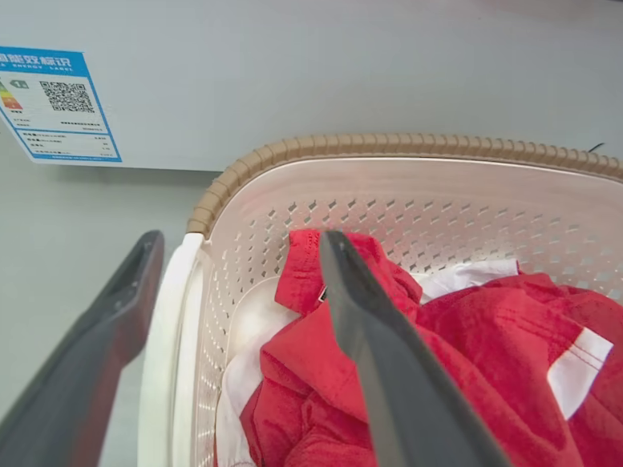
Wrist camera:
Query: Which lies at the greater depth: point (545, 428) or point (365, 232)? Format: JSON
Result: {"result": "point (365, 232)"}
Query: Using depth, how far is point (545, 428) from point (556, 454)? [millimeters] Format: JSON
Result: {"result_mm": 11}
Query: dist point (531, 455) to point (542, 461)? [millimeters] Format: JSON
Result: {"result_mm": 5}
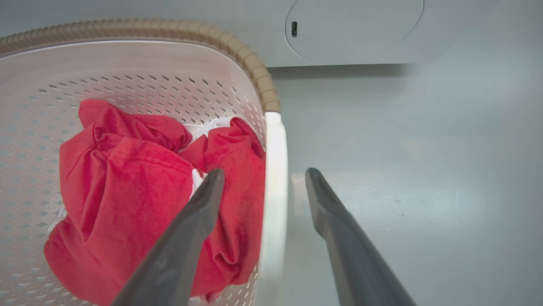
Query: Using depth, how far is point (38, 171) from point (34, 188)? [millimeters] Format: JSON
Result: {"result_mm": 18}
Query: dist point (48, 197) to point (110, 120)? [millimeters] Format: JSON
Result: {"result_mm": 118}
